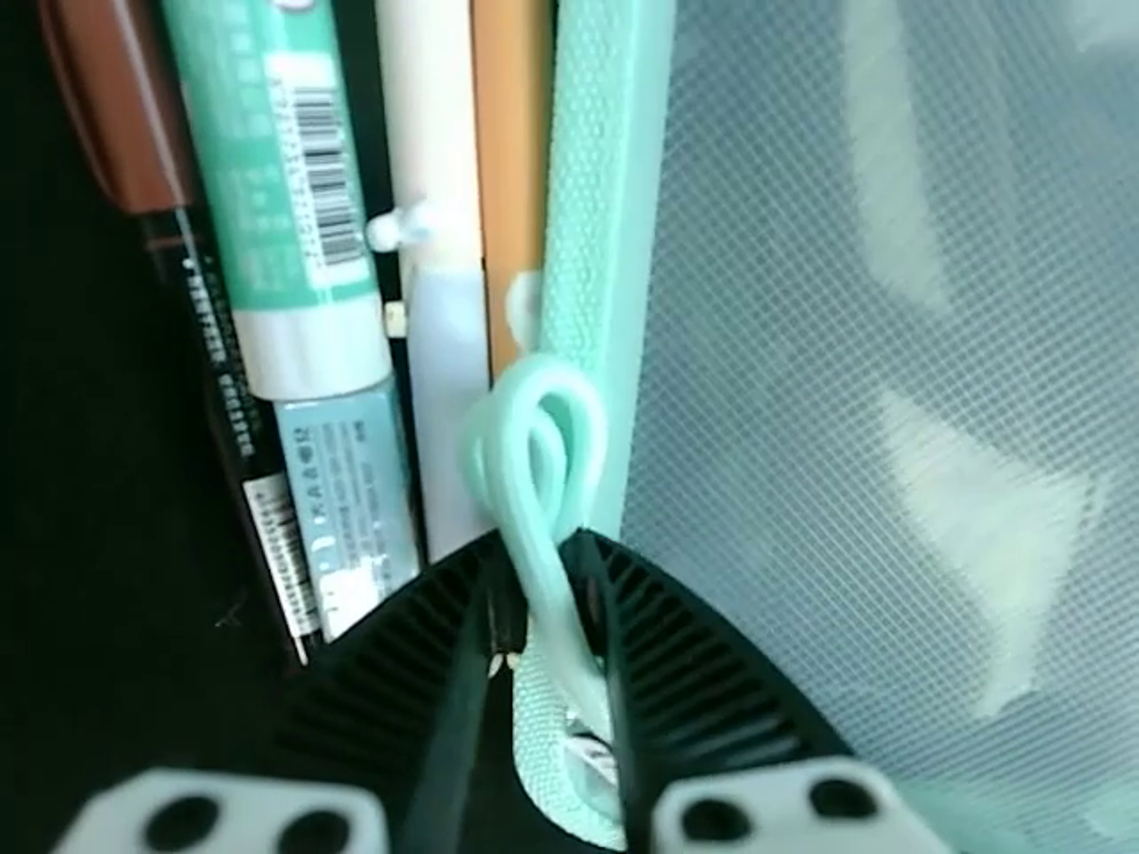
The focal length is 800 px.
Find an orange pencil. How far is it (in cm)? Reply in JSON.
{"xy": [511, 159], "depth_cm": 12.9}
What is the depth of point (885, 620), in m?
0.174
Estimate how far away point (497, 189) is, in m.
0.131
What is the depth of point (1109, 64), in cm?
13.9
